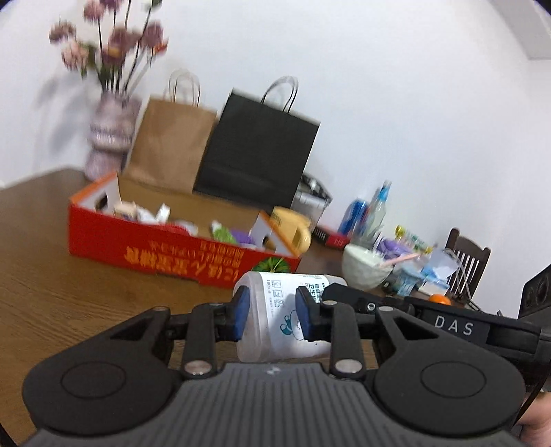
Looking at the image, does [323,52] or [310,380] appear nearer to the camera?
[310,380]

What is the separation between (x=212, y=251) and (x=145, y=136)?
19.05 inches

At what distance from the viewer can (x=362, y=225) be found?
0.830 m

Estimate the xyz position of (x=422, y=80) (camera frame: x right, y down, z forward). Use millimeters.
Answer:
(574, -583, 755)

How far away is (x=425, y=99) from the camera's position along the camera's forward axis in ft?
2.574

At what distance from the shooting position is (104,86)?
473mm

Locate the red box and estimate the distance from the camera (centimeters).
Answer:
(179,254), 30.5 centimeters

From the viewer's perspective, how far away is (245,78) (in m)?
0.651

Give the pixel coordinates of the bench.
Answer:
(52, 292)

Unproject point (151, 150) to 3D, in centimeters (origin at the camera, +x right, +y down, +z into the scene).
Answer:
(-32.8, -21.1, 60.7)

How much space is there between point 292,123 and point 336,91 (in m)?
0.244

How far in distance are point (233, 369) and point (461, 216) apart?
1343 millimetres

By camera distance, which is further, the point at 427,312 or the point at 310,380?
the point at 427,312

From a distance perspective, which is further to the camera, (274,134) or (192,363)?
(274,134)

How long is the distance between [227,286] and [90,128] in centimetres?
56.1

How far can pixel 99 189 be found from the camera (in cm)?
33.8

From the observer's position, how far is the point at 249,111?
59.5 centimetres

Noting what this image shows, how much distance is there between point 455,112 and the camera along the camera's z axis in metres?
0.830

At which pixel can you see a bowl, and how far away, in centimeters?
(365, 272), 49.4 centimeters

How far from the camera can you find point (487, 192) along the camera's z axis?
1.020 metres

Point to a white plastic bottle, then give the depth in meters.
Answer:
[276,320], 0.142 meters
